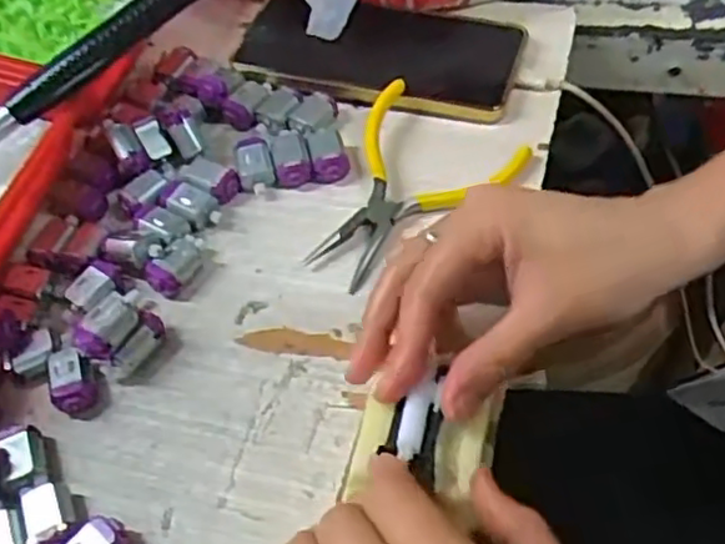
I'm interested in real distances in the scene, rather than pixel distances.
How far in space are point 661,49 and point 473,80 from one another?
0.118 m

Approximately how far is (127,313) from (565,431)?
225 mm

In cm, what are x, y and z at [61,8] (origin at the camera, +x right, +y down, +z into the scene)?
(-19.4, -17.0, 50.4)

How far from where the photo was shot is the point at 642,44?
0.500m

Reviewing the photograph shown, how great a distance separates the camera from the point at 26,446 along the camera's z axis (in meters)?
0.330

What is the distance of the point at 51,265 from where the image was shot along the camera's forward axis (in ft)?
1.275

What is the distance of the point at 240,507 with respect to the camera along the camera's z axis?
1.050 ft

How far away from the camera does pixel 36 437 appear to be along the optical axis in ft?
1.100

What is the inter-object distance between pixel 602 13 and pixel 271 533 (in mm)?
380

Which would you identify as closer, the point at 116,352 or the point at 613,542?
the point at 116,352

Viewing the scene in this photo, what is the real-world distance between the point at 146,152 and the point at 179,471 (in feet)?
0.596

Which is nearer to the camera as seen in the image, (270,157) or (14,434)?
(14,434)

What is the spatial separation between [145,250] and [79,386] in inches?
2.86

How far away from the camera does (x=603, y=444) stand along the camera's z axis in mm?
402

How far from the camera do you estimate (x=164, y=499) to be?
323 mm

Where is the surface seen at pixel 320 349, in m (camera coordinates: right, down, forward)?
(-0.019, 0.036, 0.362)

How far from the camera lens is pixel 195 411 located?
348mm

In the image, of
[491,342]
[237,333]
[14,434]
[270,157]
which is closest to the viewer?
[491,342]

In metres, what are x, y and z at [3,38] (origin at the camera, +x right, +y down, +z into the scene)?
(-0.221, -0.144, 0.478)

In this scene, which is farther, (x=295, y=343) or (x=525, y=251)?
(x=295, y=343)

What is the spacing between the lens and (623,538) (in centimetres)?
40.2

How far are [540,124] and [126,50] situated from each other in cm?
22.4

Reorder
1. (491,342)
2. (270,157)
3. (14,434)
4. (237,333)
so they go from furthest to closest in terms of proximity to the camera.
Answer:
1. (270,157)
2. (237,333)
3. (14,434)
4. (491,342)
